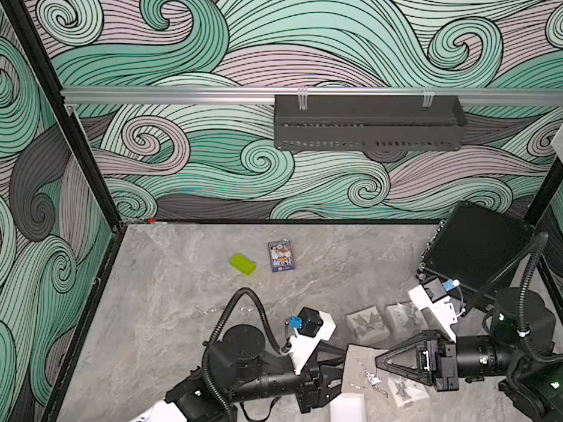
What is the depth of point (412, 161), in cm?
113.7
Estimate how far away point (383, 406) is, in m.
0.898
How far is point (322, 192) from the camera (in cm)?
120.9
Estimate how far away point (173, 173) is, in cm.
115.9
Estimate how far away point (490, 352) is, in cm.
58.9
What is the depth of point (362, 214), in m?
1.267
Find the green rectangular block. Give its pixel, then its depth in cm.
(239, 261), 112.0 cm
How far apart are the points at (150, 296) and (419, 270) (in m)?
0.665
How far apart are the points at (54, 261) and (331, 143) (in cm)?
69.4
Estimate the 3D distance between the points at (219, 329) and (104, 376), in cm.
52.0
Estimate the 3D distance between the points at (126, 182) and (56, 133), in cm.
21.9
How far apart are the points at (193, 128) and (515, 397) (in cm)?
89.1
